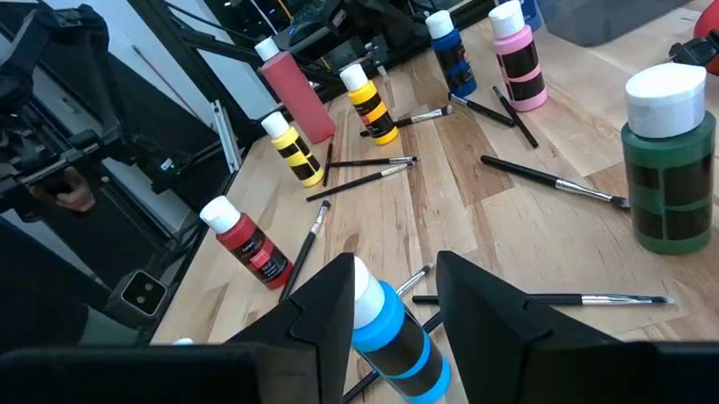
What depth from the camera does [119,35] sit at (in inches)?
97.64

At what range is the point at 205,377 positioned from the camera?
0.04 meters

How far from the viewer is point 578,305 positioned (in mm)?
204

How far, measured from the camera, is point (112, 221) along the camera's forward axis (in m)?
2.42

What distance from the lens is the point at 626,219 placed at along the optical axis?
227 mm

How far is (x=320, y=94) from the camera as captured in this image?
0.72m

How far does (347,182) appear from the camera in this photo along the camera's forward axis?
0.44 metres

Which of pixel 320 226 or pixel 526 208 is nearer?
pixel 526 208

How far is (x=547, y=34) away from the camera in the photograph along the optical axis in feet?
1.55

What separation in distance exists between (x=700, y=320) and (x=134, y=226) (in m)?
2.90

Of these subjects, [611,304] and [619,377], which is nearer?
[619,377]

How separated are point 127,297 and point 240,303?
0.462 ft

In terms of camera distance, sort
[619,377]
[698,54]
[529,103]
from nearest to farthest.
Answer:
[619,377]
[698,54]
[529,103]

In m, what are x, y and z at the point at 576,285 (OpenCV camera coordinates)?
(0.123, 0.049, 0.212)

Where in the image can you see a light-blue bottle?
(388,330)

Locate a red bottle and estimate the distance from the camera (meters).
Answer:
(248, 240), 0.322 meters

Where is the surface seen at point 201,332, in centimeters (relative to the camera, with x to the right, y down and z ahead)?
(-16.6, 13.1, 36.2)

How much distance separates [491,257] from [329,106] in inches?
20.41

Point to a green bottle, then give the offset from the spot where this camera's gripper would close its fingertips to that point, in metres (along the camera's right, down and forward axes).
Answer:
[669, 158], offset (0.125, -0.038, 0.052)

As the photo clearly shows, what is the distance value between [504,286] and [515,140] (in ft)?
0.96
